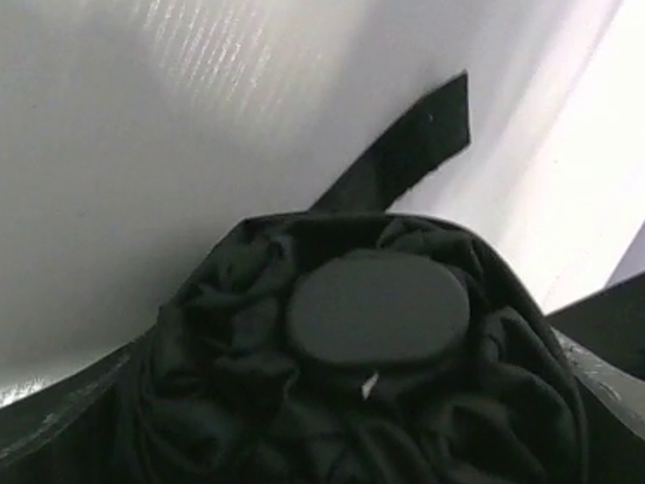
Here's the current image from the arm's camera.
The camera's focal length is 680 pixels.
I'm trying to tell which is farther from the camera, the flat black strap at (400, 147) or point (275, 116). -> the flat black strap at (400, 147)
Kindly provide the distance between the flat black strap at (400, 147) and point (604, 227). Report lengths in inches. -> 14.5 inches
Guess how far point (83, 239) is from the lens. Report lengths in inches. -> 4.6 inches
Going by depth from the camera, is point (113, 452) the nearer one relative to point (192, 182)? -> yes
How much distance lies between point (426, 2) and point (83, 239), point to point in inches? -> 3.8 inches
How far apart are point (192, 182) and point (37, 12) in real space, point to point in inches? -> 1.8 inches
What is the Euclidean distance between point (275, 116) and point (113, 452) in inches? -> 2.9 inches
